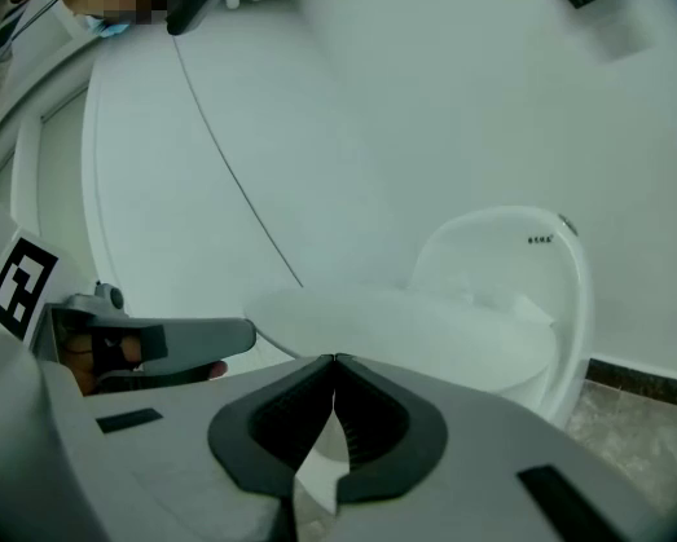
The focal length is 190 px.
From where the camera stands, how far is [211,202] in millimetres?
759

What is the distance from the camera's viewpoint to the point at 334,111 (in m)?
0.889

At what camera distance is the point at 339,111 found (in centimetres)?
89.7

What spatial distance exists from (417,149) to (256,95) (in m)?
0.884

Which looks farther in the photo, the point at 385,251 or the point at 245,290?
the point at 385,251

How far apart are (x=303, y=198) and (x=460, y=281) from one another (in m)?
0.750

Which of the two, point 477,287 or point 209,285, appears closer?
point 477,287

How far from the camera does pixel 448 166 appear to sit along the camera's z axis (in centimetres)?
61.8

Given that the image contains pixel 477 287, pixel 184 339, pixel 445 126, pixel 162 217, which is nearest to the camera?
pixel 184 339

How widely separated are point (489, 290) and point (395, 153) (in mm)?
770

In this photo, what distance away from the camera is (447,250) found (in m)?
0.443

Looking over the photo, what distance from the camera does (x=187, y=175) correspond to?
2.329 feet

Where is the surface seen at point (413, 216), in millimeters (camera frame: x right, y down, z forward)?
(376, -267, 914)

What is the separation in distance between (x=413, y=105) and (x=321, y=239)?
72.0 centimetres

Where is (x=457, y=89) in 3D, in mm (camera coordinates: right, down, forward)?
(393, -579, 422)

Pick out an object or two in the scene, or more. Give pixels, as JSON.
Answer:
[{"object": "lid", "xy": [401, 324]}]

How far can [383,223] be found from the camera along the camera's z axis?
1024 millimetres

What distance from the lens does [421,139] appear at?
2.168 ft
